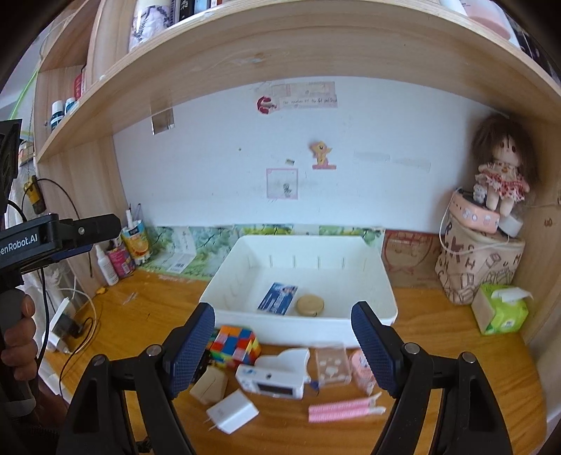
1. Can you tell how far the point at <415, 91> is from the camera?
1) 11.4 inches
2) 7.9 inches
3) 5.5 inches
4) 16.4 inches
1) 11.4 inches
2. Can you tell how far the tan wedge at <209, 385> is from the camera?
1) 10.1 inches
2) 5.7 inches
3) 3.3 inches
1) 10.1 inches
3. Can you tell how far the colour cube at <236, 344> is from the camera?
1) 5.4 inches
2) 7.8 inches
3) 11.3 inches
3) 11.3 inches
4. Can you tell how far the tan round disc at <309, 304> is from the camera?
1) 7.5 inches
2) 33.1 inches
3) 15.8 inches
3) 15.8 inches
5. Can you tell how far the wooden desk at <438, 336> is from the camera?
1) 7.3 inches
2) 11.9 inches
2) 11.9 inches
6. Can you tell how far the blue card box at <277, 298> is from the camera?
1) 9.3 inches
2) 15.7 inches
2) 15.7 inches
